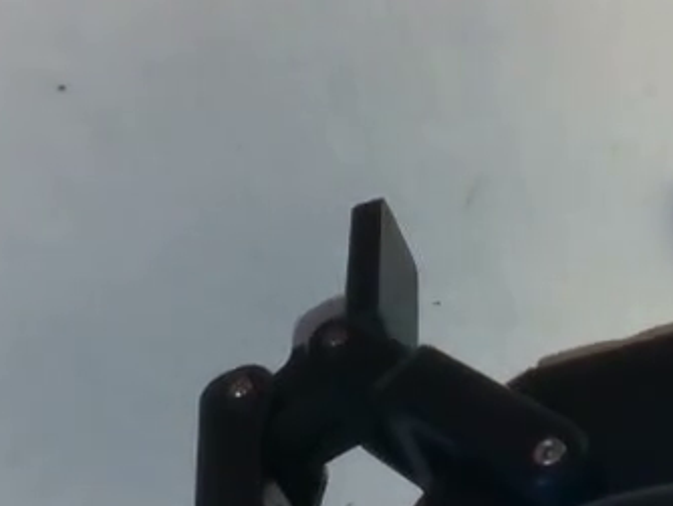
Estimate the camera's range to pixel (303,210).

42.6 centimetres.

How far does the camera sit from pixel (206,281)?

Its depth is about 44.8 centimetres.

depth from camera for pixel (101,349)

Its depth is about 47.1 centimetres.

